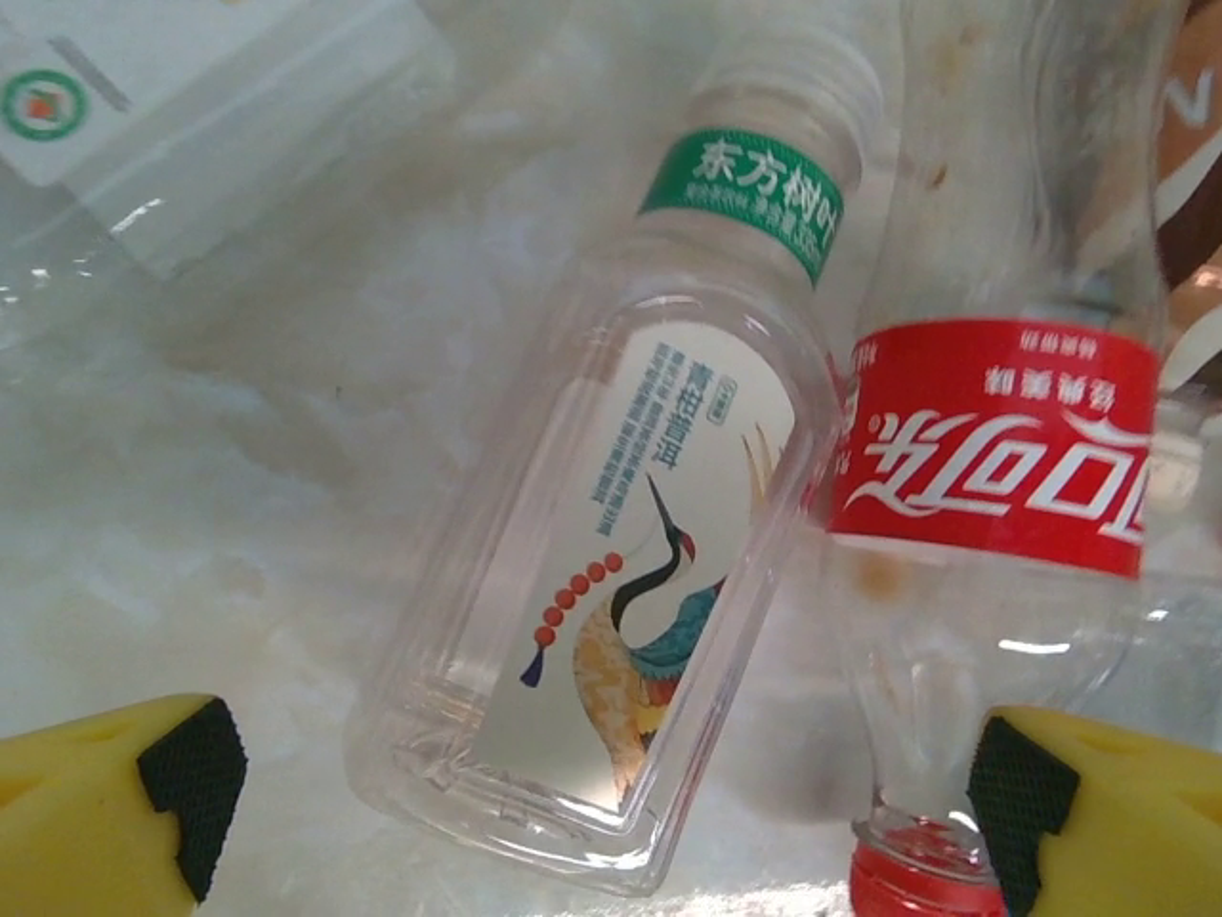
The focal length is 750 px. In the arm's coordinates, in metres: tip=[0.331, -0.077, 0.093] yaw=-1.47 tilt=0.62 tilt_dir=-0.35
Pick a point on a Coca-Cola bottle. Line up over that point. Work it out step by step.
Coca-Cola bottle: at (993, 469)
Where the gripper would land: (562, 702)
Error right in the picture ≈ 0.087 m
Error up in the picture ≈ 0.039 m
Picture right, in the arm's axes = (cos(yaw), sin(yaw)) = (cos(-1.47), sin(-1.47)) = (0.101, -0.995)
Picture up, in the arm's axes = (-sin(yaw), cos(yaw)) = (0.995, 0.101)
Move = error right × picture right + error up × picture up = 0.087 × (0.101, -0.995) + 0.039 × (0.995, 0.101) = (0.048, -0.083) m
Target = tip + move = (0.331, -0.077) + (0.048, -0.083) = (0.379, -0.160) m
Length of the move = √(0.048² + (-0.083)²) = 0.096 m
Lined up to begin with (within 0.02 m)? 0.096 ≥ 0.02, so no
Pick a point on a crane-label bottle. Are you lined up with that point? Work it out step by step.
Crane-label bottle: at (631, 574)
Where the gripper would land: (562, 702)
Error right in the picture ≈ 0.011 m
Error up in the picture ≈ 0.020 m
Picture right, in the arm's axes = (cos(yaw), sin(yaw)) = (cos(-1.47), sin(-1.47)) = (0.101, -0.995)
Picture up, in the arm's axes = (-sin(yaw), cos(yaw)) = (0.995, 0.101)
Move = error right × picture right + error up × picture up = 0.011 × (0.101, -0.995) + 0.020 × (0.995, 0.101) = (0.021, -0.009) m
Target = tip + move = (0.331, -0.077) + (0.021, -0.009) = (0.352, -0.086) m
Length of the move = √(0.021² + (-0.009)²) = 0.023 m
Lined up (within 0.02 m)? 0.023 ≥ 0.02, so no
